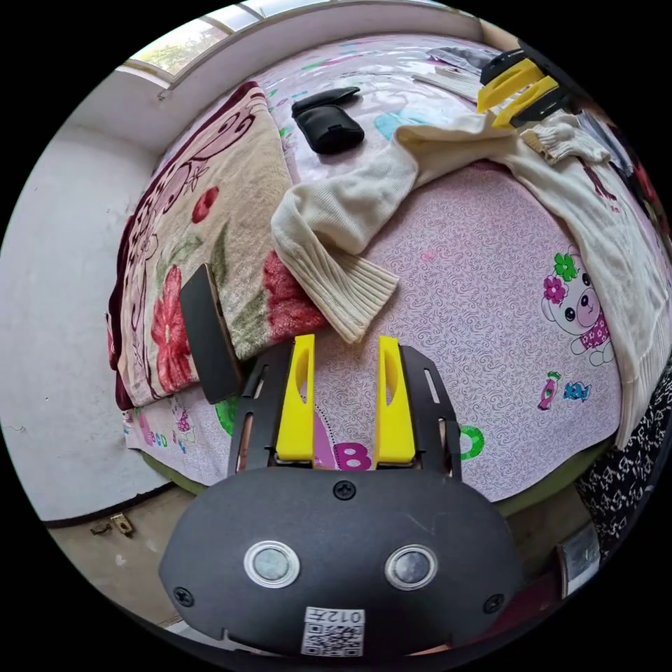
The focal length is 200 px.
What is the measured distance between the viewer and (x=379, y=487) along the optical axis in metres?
0.05

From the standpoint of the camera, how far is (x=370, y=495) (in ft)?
0.15

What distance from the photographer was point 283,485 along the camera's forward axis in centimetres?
4.9

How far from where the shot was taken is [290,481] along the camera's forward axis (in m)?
0.05

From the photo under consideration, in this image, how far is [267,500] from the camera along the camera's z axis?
0.146 feet

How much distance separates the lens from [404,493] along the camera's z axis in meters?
0.05

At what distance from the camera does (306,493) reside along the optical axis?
0.05 meters
